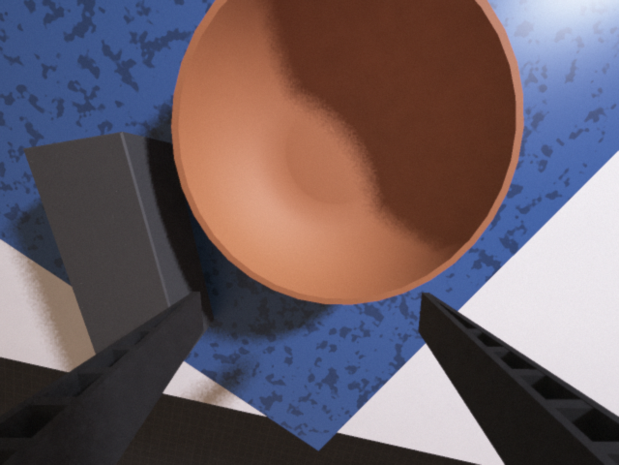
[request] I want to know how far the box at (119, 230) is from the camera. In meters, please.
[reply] Estimated at 0.124 m.
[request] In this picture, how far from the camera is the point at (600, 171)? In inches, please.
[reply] 6.0 in.
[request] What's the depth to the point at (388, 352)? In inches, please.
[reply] It's about 7.0 in away.
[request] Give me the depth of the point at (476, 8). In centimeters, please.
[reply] It's roughly 10.1 cm from the lens.
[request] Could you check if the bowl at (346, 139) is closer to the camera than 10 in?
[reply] Yes
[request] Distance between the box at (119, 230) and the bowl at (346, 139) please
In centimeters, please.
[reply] That's roughly 12.4 cm.
